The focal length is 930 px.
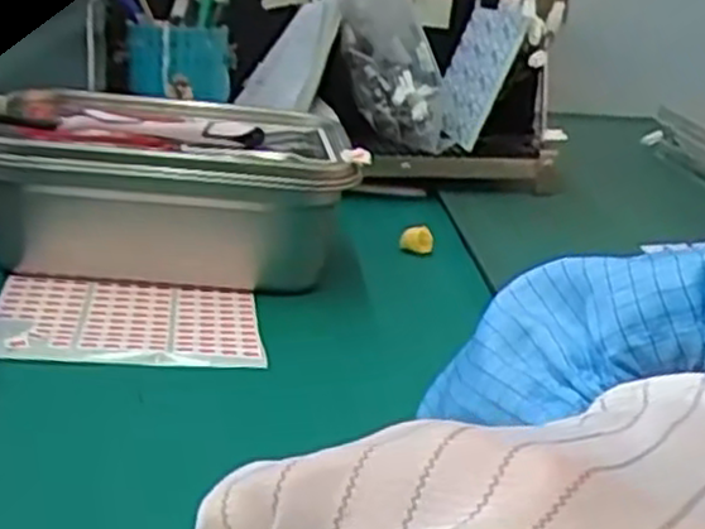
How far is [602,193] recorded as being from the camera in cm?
89.0

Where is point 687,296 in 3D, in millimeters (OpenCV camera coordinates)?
(75, 7, 210)

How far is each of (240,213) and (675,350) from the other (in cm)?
38.6

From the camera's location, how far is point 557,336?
0.758 feet

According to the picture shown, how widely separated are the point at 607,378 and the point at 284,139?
434 mm

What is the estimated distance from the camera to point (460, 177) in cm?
84.3

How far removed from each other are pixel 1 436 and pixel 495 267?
0.517 metres

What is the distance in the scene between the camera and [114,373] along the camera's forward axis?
481 mm

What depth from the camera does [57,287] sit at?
22.18 inches

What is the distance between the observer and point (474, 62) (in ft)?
3.039

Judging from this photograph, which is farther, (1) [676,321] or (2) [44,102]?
(2) [44,102]

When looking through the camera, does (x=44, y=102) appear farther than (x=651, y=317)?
Yes

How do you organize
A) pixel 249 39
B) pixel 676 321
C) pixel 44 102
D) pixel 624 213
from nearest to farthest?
pixel 676 321
pixel 44 102
pixel 624 213
pixel 249 39

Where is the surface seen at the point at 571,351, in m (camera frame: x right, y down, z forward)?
(0.053, 0.021, 0.227)

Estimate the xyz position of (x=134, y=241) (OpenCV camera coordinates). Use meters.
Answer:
(-0.133, -0.014, 0.563)

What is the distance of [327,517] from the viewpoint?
0.136 m

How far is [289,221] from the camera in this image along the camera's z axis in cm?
57.7

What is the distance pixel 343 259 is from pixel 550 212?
314mm

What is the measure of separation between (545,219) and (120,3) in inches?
16.71

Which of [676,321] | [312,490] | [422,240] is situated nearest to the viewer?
[312,490]

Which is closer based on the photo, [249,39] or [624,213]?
[624,213]

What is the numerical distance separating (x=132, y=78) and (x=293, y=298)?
1.199 feet

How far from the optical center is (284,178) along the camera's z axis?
0.548 metres
